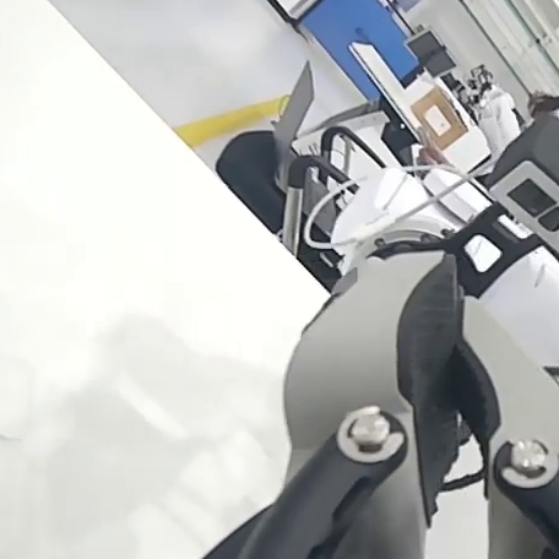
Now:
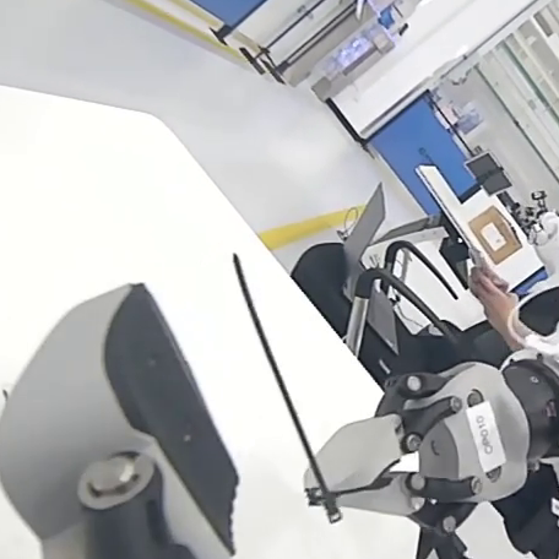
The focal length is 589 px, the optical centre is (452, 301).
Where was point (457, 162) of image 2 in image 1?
[397, 42]
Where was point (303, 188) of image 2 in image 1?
[231, 76]
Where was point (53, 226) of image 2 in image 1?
out of view
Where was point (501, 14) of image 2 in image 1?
out of view
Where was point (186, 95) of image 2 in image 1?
out of view
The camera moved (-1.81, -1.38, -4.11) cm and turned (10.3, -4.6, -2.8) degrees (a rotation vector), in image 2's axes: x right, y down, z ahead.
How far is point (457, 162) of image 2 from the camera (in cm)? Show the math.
Same point in image 1: (397, 42)
Lens distortion: small
Corrected for the turn = (397, 42) rotated by (-10.3, 4.6, 2.8) degrees = (456, 160)
Parallax in y = 160 - 162 = -2 px, too small to triangulate
Depth by eye: about 600.4 cm
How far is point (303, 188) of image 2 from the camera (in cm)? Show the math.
Same point in image 1: (231, 76)
Lens distortion: small
Corrected for the turn = (231, 76) rotated by (-10.3, 4.6, 2.8) degrees = (301, 186)
Parallax in x = 301 - 303 = -2 px, too small to triangulate
Depth by eye: about 365.3 cm
